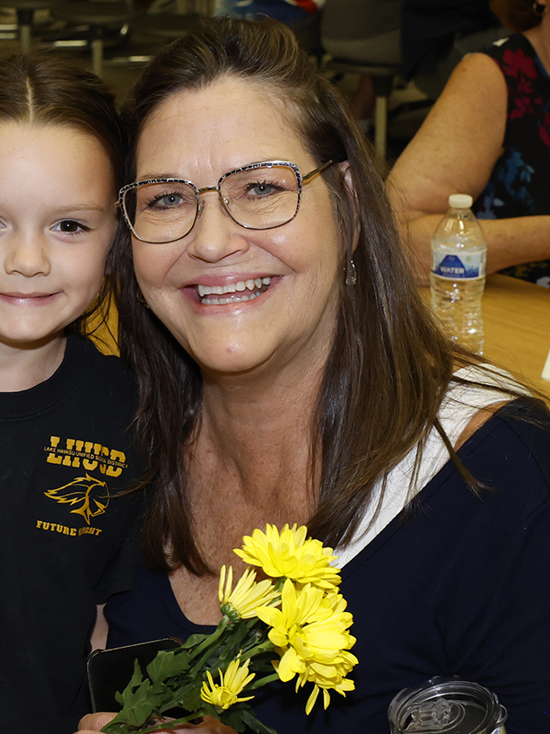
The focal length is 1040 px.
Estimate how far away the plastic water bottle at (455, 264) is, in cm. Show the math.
Endpoints: (462, 193), (458, 344)
Actual size ≈ 31.8 cm
Size in pixels = √((462 − 458)² + (344 − 193)²) = 151 px
Depth = focal length × actual size ÷ size in pixels = 1040 × 31.8 ÷ 151 = 219.0 cm
